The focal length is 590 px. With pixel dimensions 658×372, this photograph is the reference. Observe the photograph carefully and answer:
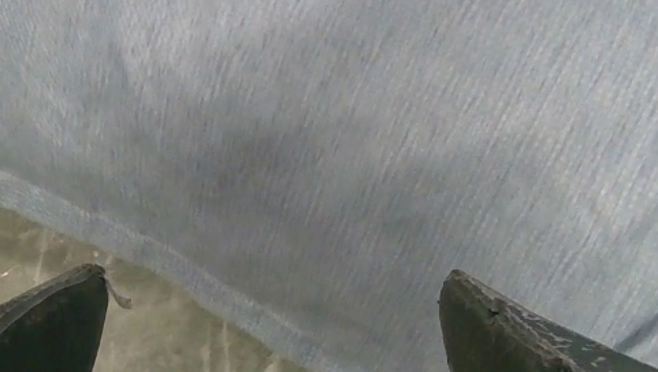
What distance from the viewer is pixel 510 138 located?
0.20 m

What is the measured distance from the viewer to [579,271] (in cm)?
18.0

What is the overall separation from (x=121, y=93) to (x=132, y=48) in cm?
1.7

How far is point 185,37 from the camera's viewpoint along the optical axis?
0.695 feet

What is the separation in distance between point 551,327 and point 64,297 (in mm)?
95

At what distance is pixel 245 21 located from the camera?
20.9cm

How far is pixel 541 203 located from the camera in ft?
0.59

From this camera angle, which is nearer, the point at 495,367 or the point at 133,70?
the point at 495,367

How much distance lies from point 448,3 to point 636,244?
0.10m

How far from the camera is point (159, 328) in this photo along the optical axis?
0.37 m

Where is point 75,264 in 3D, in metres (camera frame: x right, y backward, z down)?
(-0.167, -0.377, 0.052)

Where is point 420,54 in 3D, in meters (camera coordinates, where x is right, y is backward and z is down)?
(0.031, -0.206, -0.045)

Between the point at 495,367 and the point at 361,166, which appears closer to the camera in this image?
the point at 495,367

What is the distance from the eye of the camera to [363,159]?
0.21 meters

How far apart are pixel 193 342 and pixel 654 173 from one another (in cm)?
28.2

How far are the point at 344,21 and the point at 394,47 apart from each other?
0.77 inches

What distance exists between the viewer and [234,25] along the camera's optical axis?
0.687ft

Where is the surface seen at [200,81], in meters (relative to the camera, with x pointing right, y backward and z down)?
(-0.046, -0.211, -0.037)

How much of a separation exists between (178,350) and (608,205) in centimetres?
27.6

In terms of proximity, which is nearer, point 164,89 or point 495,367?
point 495,367

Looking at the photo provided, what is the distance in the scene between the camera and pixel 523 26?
0.673 ft
